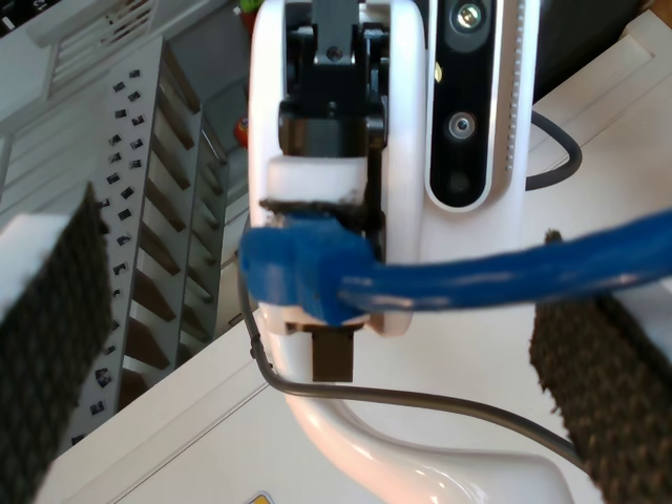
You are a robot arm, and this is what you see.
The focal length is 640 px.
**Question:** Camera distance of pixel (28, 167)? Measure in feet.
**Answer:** 11.2

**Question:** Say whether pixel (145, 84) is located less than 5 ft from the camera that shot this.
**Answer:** No.

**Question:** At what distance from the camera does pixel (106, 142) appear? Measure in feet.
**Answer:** 11.1

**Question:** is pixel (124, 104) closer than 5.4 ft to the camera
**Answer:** No.

